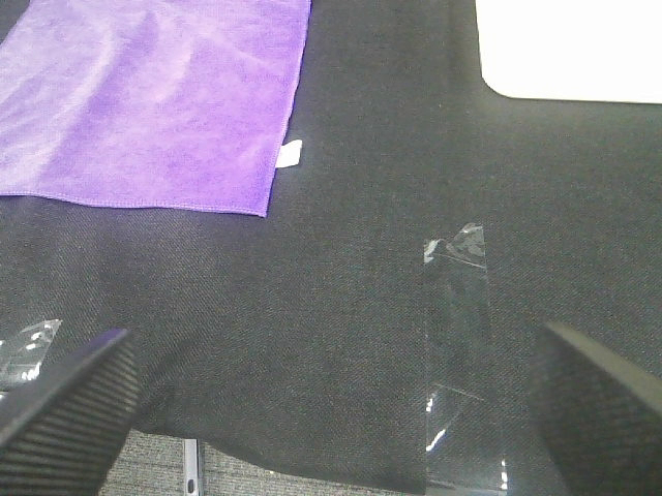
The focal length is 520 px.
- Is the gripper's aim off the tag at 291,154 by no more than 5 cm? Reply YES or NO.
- YES.
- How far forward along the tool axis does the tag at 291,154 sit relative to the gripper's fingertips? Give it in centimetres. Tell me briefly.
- About 33.0 cm.
